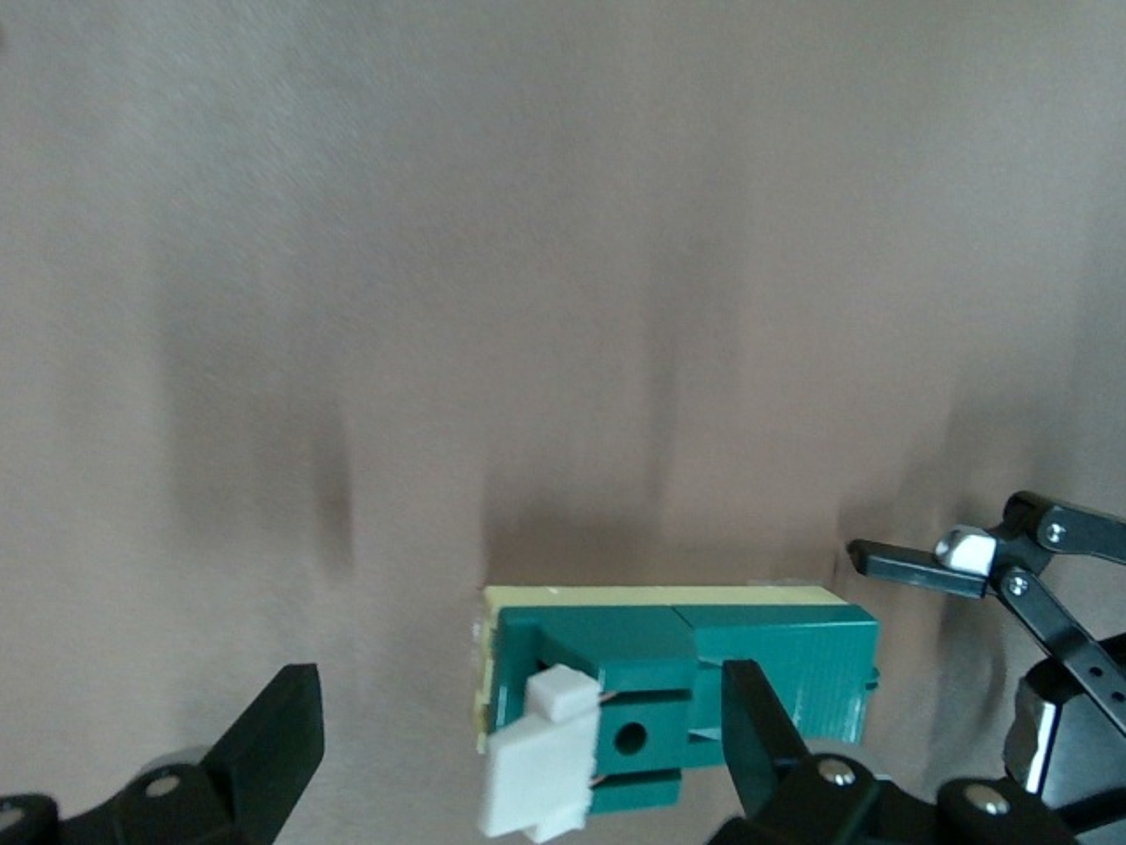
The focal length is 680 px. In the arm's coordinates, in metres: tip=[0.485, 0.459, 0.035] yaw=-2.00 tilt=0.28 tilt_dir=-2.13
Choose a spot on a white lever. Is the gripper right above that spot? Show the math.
White lever: pixel (537, 793)
Spot straight below the gripper: (522, 673)
Gap right in the image ~ -0.001 m
Gap up in the image ~ -0.020 m
Image right, in the arm's axes = (cos(yaw), sin(yaw)) = (cos(-2.00), sin(-2.00)) = (-0.416, -0.909)
Image up, in the arm's axes = (-sin(yaw), cos(yaw)) = (0.909, -0.416)
Move = gap right * image right + gap up * image up = -0.001 * (-0.416, -0.909) + (-0.020) * (0.909, -0.416) = (-0.018, 0.009) m
New position = tip + move = (0.485, 0.459) + (-0.018, 0.009) = (0.467, 0.468) m
Distance to move = sqrt((-0.018)**2 + 0.009**2) = 0.02012 m
Lined up (within 0.02 m)? 0.02012 >= 0.02, so no
